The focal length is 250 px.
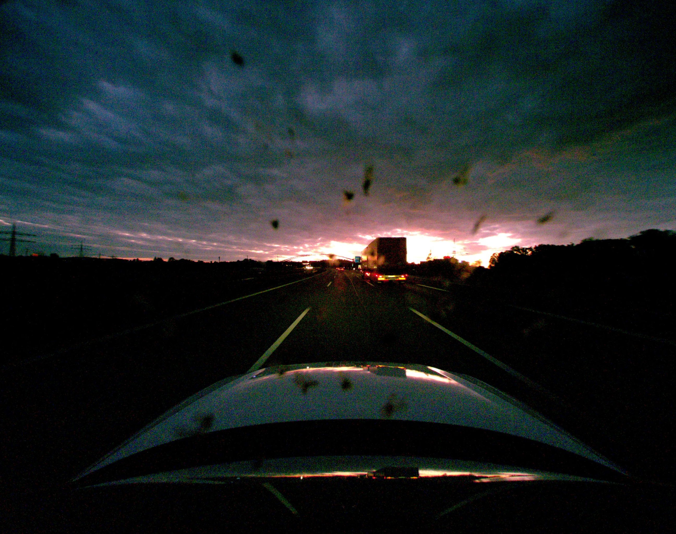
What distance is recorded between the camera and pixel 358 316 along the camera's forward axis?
25.1ft

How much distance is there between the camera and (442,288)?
1633cm

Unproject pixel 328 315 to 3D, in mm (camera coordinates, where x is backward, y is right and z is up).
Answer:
(-7871, -448, -1530)

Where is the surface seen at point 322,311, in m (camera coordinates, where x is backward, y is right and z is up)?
(-8.71, -0.69, -1.57)

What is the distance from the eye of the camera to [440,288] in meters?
16.4

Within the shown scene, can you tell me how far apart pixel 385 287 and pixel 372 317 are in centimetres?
1027

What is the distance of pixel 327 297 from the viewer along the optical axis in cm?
1249

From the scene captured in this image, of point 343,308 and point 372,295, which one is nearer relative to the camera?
point 343,308

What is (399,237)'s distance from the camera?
66.0 ft

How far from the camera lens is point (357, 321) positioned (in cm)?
698

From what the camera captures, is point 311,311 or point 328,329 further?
point 311,311

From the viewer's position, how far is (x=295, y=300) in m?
11.4

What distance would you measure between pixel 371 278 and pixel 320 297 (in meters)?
14.6

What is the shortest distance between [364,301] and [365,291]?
4.63m

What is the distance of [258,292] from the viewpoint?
49.4ft

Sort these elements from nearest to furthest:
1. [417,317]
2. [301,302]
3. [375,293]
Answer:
[417,317]
[301,302]
[375,293]

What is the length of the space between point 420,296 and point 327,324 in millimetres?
7022

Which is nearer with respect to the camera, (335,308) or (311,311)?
(311,311)

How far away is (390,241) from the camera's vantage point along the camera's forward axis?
20.1 meters

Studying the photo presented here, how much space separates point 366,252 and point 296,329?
82.2ft

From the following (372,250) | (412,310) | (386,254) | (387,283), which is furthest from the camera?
(372,250)

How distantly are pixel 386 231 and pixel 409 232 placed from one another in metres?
1.85

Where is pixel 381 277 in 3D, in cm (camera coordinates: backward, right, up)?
(-2028, 311, -93)
